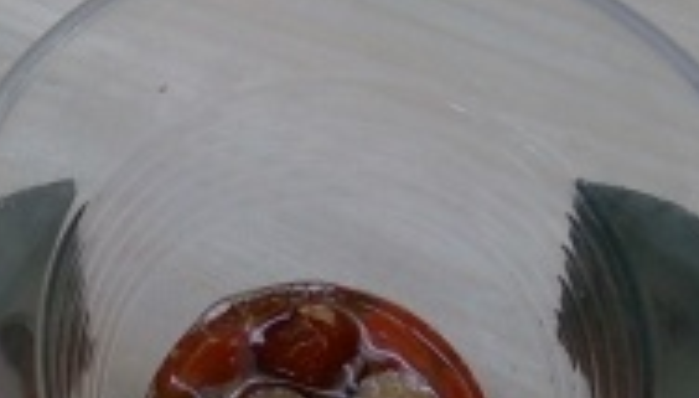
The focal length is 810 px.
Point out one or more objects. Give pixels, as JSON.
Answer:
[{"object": "clear plastic cup", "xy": [377, 277]}]

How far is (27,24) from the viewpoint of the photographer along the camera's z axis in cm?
20.3

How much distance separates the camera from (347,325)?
0.111m

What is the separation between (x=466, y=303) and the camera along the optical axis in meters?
0.155

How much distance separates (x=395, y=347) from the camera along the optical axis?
0.110 m

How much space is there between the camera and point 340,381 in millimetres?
104

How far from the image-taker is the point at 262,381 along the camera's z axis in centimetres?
10.4

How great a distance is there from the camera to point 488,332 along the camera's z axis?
0.151 metres

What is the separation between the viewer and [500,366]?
0.147 meters

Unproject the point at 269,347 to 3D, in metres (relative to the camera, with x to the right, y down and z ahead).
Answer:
(-0.011, 0.020, 0.108)
